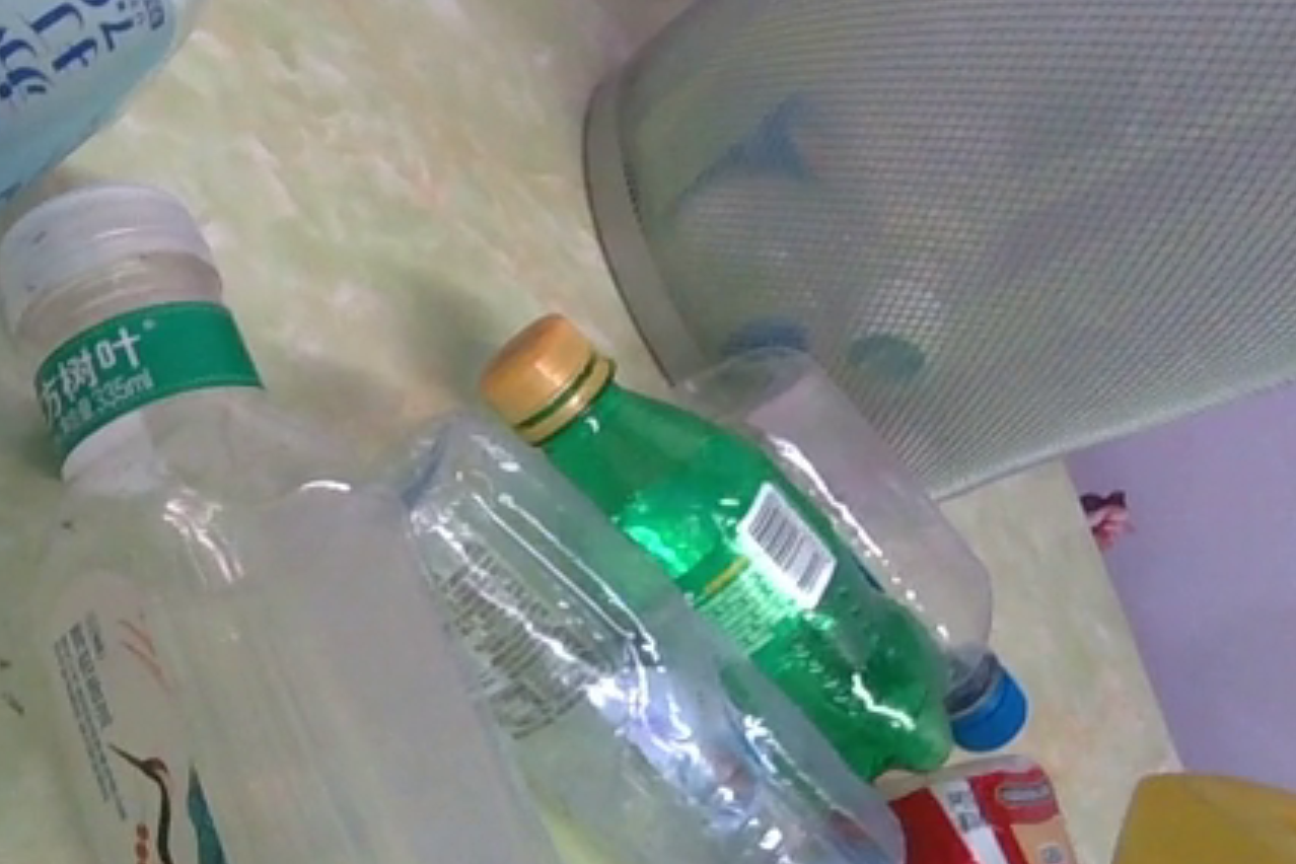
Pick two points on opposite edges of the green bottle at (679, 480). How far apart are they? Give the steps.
True span ~ 16.1 cm
Opposite edges: (530, 330), (948, 751)
Span in pixels = sqrt((948 - 530)**2 + (751 - 330)**2) = 593 px
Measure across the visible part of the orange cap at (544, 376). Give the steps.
True span ~ 2.6 cm
Opposite edges: (508, 340), (579, 411)
Span in pixels = sqrt((579 - 508)**2 + (411 - 340)**2) = 100 px
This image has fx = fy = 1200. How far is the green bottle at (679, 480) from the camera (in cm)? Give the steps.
Distance from the camera = focal length * true span / span in pixels = 1200 * 16.1 / 593 = 32.6 cm
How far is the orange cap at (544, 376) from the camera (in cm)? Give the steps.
Distance from the camera = focal length * true span / span in pixels = 1200 * 2.6 / 100 = 31.2 cm
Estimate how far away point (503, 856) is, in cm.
19.2
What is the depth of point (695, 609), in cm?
29.6
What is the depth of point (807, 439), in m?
0.351
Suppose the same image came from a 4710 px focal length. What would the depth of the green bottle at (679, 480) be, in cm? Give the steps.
Distance from the camera = focal length * true span / span in pixels = 4710 * 16.1 / 593 = 127.9 cm
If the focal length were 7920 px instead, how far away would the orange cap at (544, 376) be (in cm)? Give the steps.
Distance from the camera = focal length * true span / span in pixels = 7920 * 2.6 / 100 = 205.9 cm
